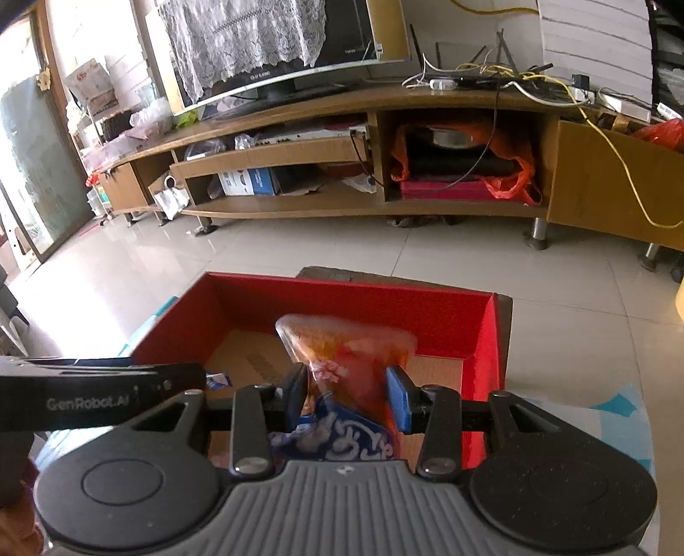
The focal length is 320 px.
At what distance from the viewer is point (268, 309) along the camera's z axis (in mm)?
306

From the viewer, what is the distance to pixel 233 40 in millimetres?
702

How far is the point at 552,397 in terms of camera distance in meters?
0.444

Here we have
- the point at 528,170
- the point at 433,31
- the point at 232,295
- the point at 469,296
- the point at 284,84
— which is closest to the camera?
the point at 469,296

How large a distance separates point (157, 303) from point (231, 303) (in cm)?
70.9

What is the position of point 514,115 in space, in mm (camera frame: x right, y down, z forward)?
(430, -462, 628)

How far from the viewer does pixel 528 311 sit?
0.588 meters

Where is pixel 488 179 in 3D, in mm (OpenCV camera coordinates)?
(327, -268, 638)

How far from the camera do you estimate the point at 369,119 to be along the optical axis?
24.51 inches

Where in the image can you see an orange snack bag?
(346, 347)

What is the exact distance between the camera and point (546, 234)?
0.753m

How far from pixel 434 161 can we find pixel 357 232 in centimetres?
31.7

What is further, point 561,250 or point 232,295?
point 561,250

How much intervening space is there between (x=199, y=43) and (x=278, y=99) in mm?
381

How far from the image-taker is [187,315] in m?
0.285

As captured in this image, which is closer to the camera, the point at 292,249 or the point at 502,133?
the point at 502,133

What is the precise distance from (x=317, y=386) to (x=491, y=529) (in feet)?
0.289

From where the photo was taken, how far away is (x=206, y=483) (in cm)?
4.8
